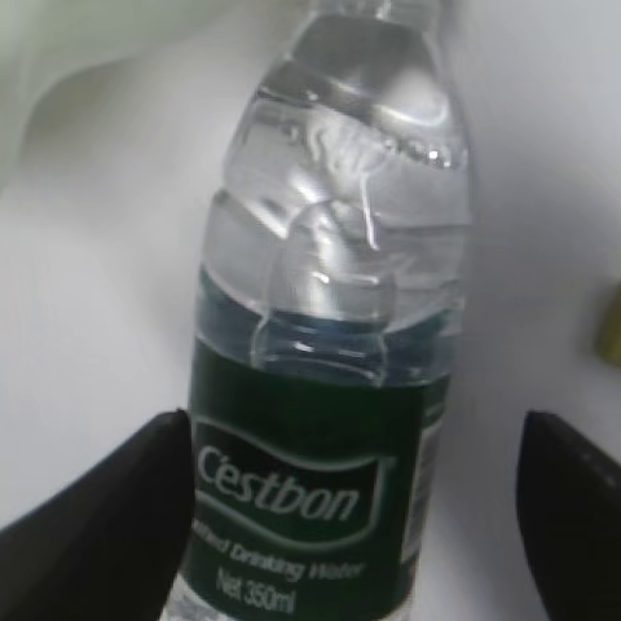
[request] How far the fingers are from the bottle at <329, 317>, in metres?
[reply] 0.030
